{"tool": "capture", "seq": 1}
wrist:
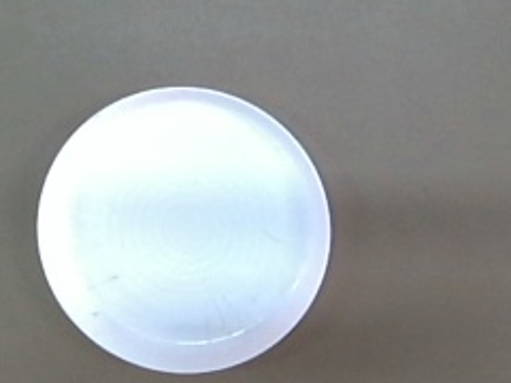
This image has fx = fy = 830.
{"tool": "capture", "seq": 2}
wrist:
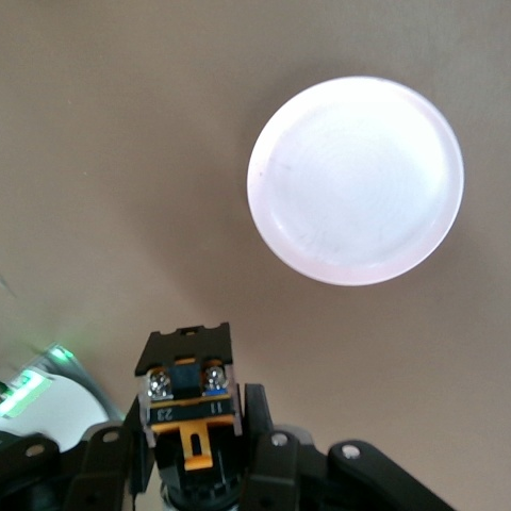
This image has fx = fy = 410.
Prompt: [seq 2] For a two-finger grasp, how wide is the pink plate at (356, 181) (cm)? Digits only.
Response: 18.5

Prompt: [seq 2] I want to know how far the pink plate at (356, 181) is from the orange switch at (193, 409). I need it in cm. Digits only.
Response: 30.4

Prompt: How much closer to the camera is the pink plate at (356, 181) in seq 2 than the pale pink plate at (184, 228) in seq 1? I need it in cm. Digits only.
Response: 16.3

